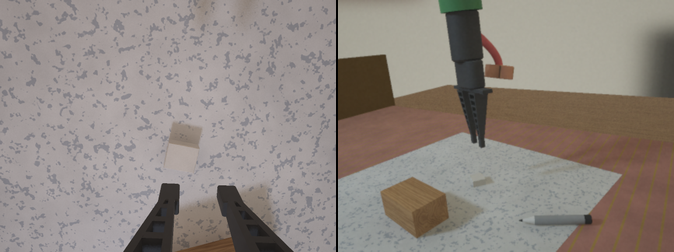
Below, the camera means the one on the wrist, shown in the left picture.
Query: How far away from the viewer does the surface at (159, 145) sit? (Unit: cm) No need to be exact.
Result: It's 19 cm away.
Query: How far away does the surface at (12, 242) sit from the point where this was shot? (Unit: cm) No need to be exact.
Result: About 21 cm from the camera.
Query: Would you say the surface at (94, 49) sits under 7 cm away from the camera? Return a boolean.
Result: False
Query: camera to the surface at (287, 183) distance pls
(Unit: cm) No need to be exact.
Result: Approximately 19 cm.
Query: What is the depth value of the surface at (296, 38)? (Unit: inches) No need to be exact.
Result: The camera is 7 in from the surface at (296, 38).
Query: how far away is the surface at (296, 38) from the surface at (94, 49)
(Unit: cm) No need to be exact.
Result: Just about 17 cm.
